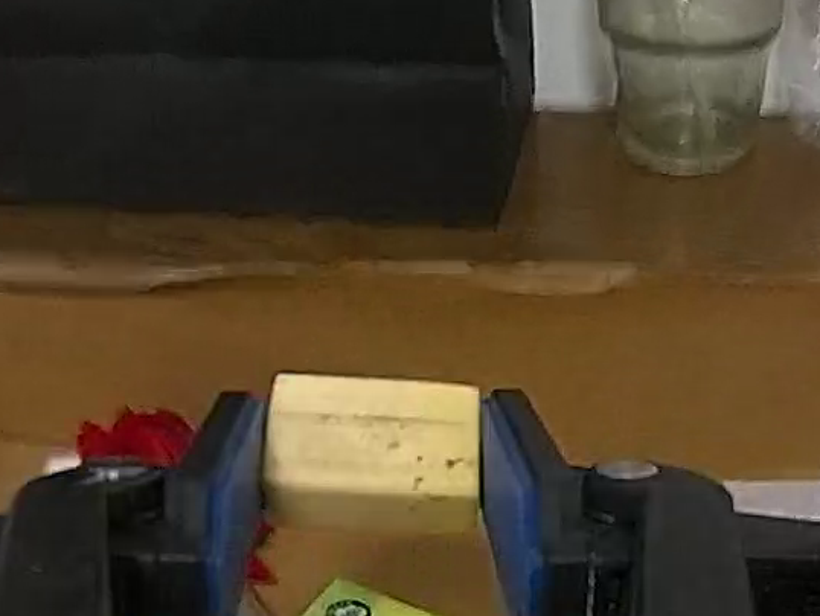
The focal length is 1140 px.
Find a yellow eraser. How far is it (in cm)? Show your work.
Location: (355, 452)
Edges: (368, 529), (378, 378)
Apparent span = √((378 - 368)² + (529 - 378)²) = 151 px
Physical span ≈ 1.8 cm
Depth = focal length × physical span / apparent span = 1140 × 1.8 / 151 = 13.6 cm
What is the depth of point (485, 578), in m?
0.280
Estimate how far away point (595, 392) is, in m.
0.290
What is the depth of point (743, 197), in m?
0.445
